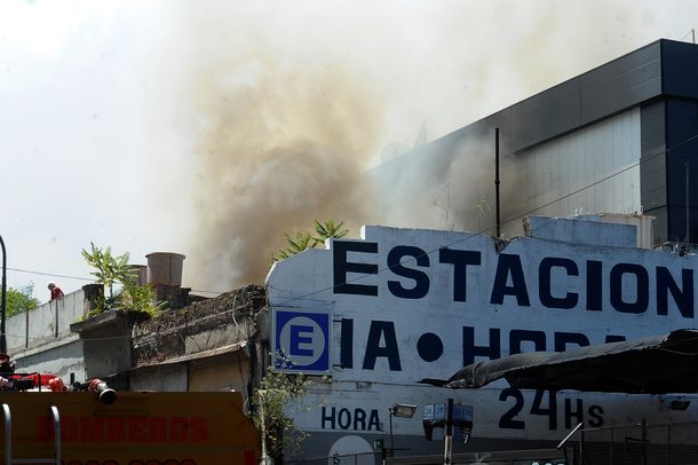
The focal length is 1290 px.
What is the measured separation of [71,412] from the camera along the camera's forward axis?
1041 centimetres

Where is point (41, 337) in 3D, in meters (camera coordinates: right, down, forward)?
(-9.70, 3.30, 40.78)

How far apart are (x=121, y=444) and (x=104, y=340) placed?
2413 centimetres

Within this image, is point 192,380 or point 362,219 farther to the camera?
point 362,219

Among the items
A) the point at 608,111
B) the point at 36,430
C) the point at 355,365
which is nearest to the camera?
the point at 36,430

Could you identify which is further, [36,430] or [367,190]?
[367,190]

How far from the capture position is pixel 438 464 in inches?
759

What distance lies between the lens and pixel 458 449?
26.8 meters

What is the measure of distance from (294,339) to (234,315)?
1890 mm

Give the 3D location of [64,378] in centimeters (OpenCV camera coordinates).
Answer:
(-817, 419, 3712)

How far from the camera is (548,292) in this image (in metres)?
28.6

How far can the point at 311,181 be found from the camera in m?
48.1

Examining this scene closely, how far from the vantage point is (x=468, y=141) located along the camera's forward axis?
56562mm

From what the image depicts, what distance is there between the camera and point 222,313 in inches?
1107

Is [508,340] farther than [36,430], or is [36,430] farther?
[508,340]

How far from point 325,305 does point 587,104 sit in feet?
84.4

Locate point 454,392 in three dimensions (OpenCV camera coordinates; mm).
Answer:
(2247, 3389, 27438)

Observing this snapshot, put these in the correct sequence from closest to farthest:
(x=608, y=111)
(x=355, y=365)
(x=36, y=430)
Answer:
(x=36, y=430) → (x=355, y=365) → (x=608, y=111)

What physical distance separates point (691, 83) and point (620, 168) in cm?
403

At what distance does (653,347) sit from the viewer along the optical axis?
20828mm

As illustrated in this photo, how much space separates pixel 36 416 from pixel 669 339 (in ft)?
42.3

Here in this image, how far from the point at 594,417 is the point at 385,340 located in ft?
16.8

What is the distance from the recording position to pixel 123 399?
10.5 m
